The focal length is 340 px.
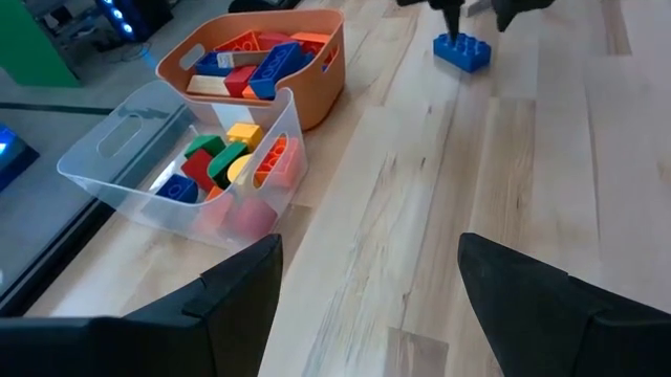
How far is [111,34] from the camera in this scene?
3.43 m

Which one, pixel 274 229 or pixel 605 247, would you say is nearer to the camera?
pixel 605 247

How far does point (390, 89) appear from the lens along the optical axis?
0.41m

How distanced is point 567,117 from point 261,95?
0.30 metres

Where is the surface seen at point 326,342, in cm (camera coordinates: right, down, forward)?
(-0.8, 10.6, 23.6)

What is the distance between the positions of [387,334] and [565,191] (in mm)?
184

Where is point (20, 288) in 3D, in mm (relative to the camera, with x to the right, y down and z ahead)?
(-292, 89, 309)

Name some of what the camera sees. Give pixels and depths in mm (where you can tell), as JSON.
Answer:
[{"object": "clear tub", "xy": [168, 167]}, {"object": "orange tub", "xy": [266, 76], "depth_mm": 334}]

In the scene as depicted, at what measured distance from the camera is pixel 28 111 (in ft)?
9.32

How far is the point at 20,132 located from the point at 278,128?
338.6cm

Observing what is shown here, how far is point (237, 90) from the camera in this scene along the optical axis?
0.37 metres

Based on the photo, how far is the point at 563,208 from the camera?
26.3 centimetres

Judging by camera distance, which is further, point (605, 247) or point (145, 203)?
point (145, 203)

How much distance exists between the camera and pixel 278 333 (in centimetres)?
24.8

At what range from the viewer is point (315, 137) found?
378mm

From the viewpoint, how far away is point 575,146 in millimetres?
299

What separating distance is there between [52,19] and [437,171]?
13.786 feet

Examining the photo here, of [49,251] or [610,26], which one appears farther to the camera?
[610,26]
